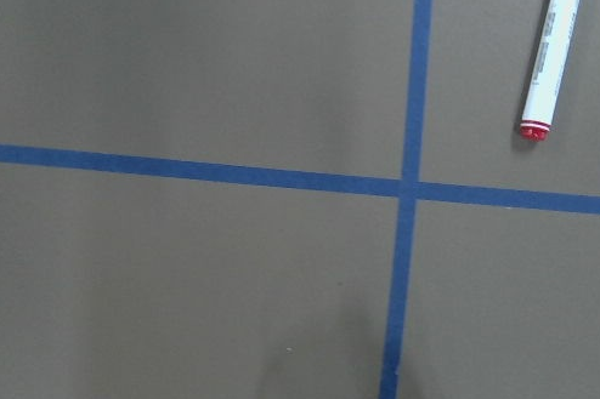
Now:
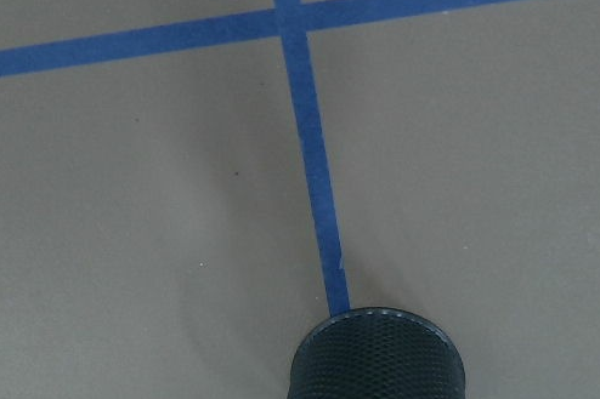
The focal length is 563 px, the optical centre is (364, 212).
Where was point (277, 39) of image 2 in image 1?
[396, 199]
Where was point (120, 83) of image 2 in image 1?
[279, 202]
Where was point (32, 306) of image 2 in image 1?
[136, 356]
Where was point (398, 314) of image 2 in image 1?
out of view
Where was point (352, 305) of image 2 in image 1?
out of view
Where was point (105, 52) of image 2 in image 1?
[276, 180]
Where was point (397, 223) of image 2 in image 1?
[447, 346]
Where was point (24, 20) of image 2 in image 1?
[228, 147]
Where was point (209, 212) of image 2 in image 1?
[310, 308]
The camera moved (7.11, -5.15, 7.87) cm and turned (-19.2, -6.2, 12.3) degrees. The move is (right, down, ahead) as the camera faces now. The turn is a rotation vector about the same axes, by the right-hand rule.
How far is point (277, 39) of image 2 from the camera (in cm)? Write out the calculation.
Same point in image 1: (396, 199)
Lens distortion: small
Without the rotation = (396, 199) rotated by (19.2, 6.2, -12.3) degrees = (437, -13)
Parallax in x = 437 - 277 = 160 px
Pixels from centre = 437 - 364 = 73 px
Depth = (focal length · move right - pixels from centre · move ahead) / parallax = (563 · 7.11 - 73 · 7.87) / 160 = (4002.93 - 574.51) / 160 = 3428.42 / 160 = 21.4 cm
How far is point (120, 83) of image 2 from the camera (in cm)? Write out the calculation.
Same point in image 1: (279, 202)
Lens distortion: small
Without the rotation = (279, 202) rotated by (19.2, 6.2, -12.3) degrees = (316, 20)
Parallax in x = 316 - 120 = 196 px
Pixels from centre = 316 - 364 = -48 px
Depth = (focal length · move right - pixels from centre · move ahead) / parallax = (563 · 7.11 - (-48) · 7.87) / 196 = (4002.93 - (-377.76)) / 196 = 4380.69 / 196 = 22.4 cm
